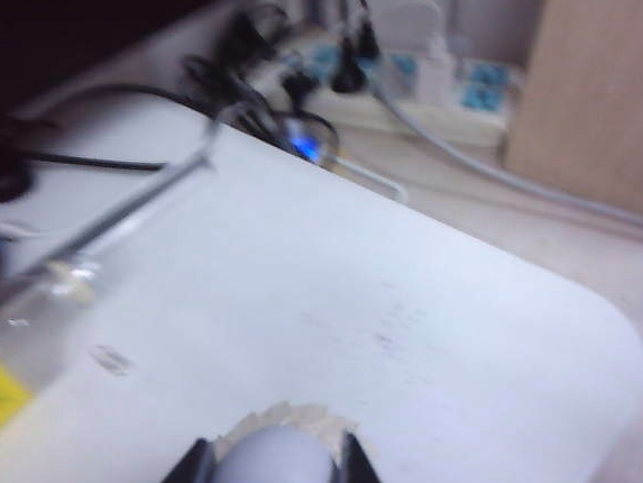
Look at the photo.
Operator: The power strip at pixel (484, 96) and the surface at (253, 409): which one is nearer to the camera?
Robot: The nearer one is the surface at (253, 409).
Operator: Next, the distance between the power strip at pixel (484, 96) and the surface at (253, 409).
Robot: roughly 13.8 inches
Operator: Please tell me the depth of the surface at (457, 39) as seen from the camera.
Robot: Approximately 20.6 inches.
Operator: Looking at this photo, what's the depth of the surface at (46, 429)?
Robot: It's about 10.4 inches away.
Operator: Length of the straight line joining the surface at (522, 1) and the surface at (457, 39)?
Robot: Approximately 2.8 inches.
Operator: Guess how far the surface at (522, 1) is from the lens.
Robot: Roughly 18.4 inches from the viewpoint.
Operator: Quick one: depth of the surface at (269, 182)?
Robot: Roughly 14.9 inches from the viewpoint.
